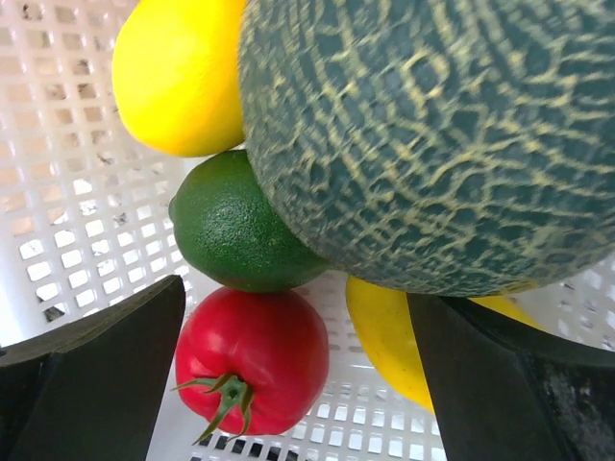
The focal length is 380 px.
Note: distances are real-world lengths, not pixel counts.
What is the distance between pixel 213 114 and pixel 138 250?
0.10 m

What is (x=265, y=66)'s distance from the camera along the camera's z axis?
0.07m

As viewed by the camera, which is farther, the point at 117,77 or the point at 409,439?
the point at 409,439

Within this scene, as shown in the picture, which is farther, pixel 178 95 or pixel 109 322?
pixel 178 95

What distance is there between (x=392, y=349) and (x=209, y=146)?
11.2 centimetres

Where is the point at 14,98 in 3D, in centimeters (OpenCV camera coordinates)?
(-11.4, -5.2, 14.4)

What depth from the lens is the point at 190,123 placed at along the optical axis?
0.456 feet

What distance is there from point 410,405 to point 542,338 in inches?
5.58

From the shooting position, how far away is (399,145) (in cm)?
6.1

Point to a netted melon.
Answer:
(432,144)

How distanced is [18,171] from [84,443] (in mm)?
118

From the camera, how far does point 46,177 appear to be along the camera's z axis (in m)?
0.16

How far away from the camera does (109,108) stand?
0.18 meters

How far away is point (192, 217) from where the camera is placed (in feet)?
0.49

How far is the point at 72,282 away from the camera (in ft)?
0.57

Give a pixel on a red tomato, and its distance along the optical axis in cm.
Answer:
(252, 360), 16.3 cm

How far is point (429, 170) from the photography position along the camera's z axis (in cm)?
6.1

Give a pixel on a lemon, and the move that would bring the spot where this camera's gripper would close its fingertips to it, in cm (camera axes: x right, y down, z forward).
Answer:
(183, 77), offset (-3.8, -7.3, -2.0)

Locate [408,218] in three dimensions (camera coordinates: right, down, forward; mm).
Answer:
(18, -3, 69)

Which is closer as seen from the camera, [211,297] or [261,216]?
[261,216]
